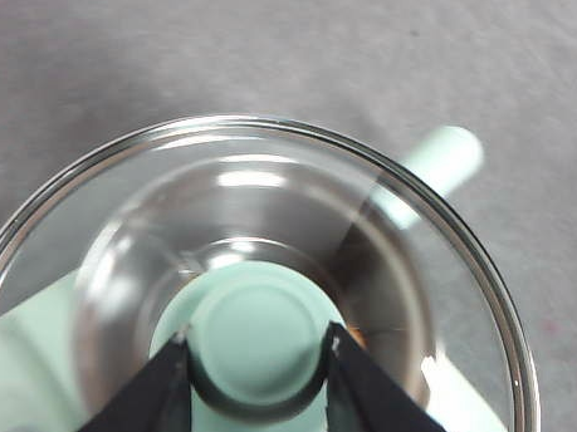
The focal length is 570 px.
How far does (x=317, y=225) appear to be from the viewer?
0.635 ft

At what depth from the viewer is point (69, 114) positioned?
0.41 meters

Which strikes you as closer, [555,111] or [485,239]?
[485,239]

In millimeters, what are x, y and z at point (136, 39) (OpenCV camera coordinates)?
(-120, -139, 443)

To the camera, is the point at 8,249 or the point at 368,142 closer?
the point at 8,249

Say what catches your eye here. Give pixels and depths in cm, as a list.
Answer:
- steamer [225,197]: 18.6 cm

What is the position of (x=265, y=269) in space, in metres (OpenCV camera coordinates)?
(-0.005, 0.012, 0.123)

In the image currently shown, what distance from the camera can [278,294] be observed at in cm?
11.9

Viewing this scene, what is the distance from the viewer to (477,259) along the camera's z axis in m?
0.17

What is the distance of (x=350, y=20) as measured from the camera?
19.20 inches

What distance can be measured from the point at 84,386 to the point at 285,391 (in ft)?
0.25

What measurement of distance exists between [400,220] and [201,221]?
0.211 ft

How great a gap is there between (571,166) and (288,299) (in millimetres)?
419

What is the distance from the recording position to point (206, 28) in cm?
45.9

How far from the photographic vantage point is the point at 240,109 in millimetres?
437

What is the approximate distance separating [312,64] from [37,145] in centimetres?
22.1

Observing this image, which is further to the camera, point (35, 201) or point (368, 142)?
point (368, 142)

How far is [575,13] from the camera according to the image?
0.53m
